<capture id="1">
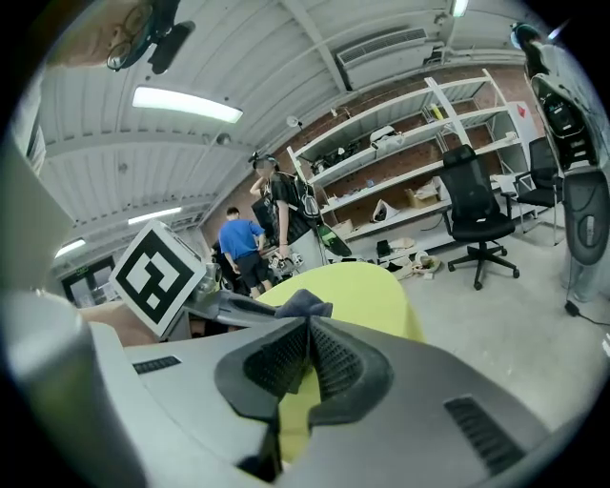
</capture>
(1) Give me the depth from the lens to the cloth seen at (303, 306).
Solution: 18 centimeters
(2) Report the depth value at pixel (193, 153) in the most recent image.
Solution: 193 centimeters
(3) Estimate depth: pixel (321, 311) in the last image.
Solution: 18 centimeters
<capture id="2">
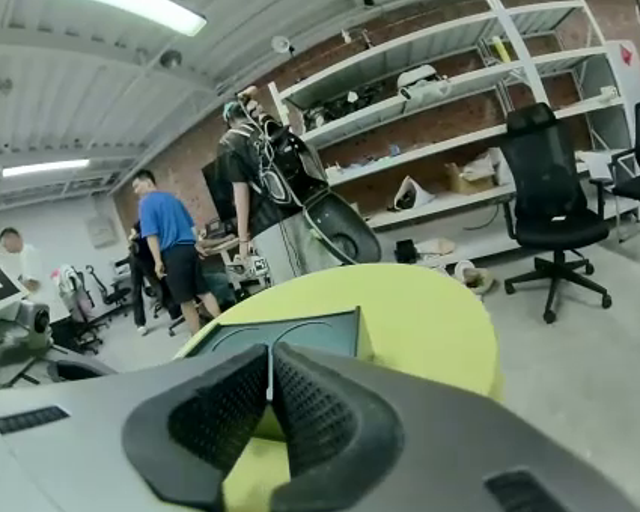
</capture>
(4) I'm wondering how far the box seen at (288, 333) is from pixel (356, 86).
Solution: 258 centimeters
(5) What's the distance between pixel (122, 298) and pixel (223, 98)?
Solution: 451 centimeters
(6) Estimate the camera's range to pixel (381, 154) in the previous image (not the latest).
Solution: 174 centimeters
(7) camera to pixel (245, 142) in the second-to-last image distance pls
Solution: 242 centimeters
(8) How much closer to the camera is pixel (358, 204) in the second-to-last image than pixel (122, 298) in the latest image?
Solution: 149 centimeters
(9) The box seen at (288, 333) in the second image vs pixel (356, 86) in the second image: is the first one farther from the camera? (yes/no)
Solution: no
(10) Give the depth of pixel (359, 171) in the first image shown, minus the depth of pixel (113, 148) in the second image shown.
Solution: -52 centimeters
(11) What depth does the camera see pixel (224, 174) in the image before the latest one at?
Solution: 315 centimeters
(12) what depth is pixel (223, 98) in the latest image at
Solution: 240 centimeters
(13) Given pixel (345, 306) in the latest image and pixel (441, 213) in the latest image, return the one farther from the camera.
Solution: pixel (441, 213) in the latest image
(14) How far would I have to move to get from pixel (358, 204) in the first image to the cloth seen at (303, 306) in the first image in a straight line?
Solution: 239 centimeters
